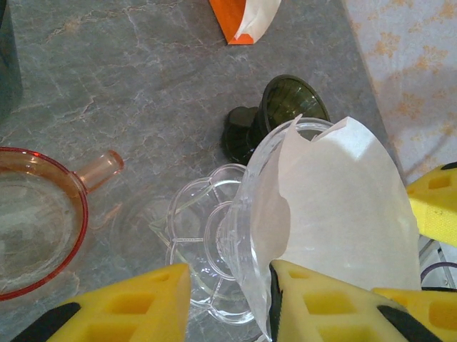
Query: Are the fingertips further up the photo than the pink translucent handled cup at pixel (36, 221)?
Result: no
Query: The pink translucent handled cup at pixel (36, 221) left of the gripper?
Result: yes
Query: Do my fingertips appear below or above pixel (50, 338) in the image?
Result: above
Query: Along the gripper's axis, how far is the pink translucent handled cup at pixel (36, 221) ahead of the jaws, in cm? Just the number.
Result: 10.5
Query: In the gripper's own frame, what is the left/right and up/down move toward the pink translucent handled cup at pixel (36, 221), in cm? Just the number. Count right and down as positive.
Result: -14.8, 5.6
